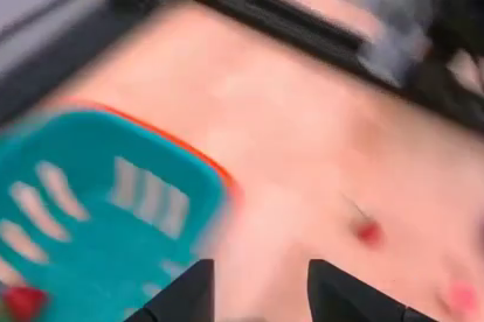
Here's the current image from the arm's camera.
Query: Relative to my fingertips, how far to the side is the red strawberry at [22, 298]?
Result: Around 17.5 cm left.
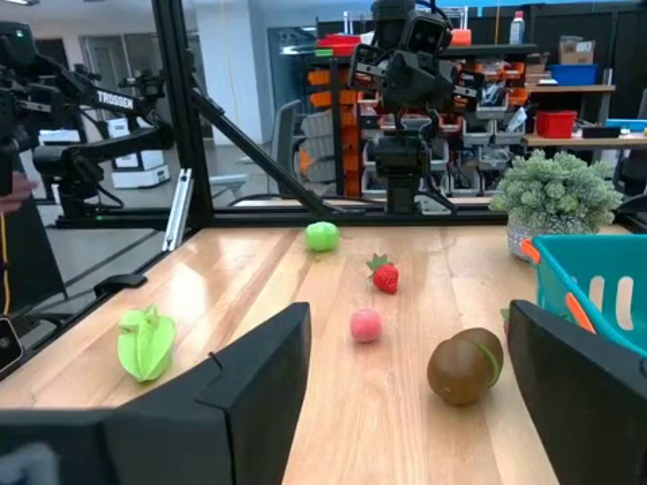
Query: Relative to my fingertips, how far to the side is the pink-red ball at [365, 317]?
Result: Around 1.0 cm left.
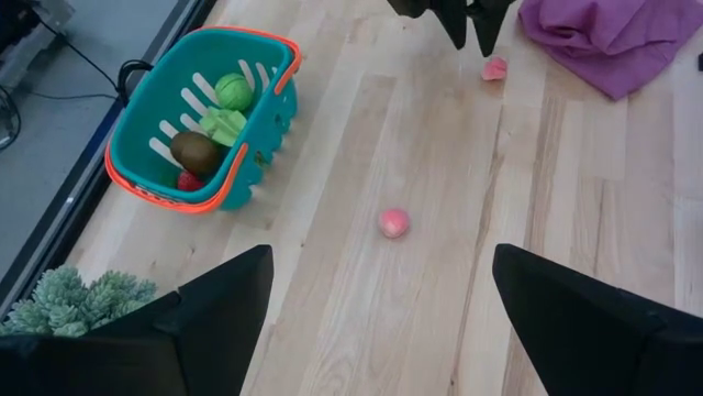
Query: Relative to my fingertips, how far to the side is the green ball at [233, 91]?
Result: Around 17.1 cm left.
